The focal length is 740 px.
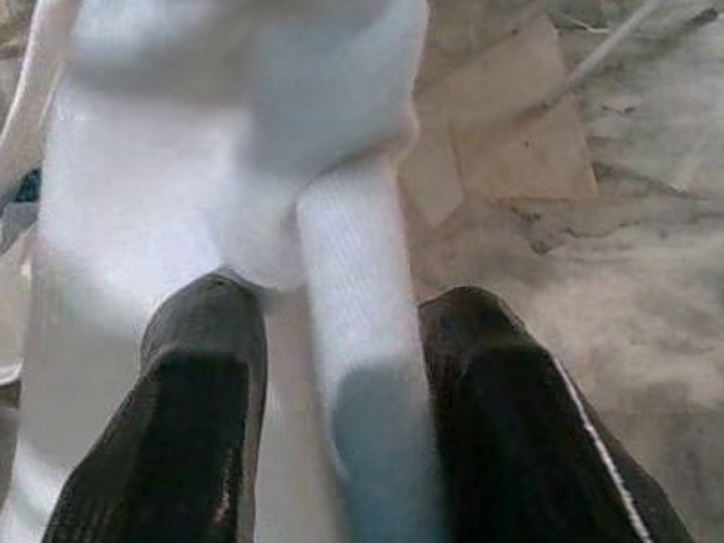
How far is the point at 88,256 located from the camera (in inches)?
4.71

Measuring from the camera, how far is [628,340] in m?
0.95

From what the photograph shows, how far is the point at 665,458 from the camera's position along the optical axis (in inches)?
35.30

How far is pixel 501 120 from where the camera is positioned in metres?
1.04

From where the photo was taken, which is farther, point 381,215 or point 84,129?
point 84,129

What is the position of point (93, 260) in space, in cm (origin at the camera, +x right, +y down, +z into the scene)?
(-4.5, -0.2, 11.9)

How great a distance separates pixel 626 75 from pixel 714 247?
0.28 m

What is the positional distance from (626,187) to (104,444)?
1056 mm

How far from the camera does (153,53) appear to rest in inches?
3.83

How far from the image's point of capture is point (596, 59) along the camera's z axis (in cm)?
101.8

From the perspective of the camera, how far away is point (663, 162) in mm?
1075

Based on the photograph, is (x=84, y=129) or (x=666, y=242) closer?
(x=84, y=129)

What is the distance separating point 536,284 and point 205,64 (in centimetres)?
88.7

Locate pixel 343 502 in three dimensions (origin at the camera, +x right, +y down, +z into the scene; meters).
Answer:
(-0.002, 0.022, 0.071)

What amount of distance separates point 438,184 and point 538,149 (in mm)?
160

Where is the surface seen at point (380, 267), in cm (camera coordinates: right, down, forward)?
(0.2, 0.0, 7.7)

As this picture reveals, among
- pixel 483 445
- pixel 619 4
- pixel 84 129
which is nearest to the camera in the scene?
pixel 483 445

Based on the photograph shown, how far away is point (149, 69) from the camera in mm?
100

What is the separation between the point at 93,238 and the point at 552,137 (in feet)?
3.26

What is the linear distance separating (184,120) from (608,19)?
46.86 inches

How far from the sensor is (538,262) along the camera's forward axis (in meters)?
0.96

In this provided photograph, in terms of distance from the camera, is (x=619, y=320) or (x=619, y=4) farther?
(x=619, y=4)

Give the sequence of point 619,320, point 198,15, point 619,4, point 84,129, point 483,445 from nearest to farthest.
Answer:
1. point 483,445
2. point 198,15
3. point 84,129
4. point 619,320
5. point 619,4
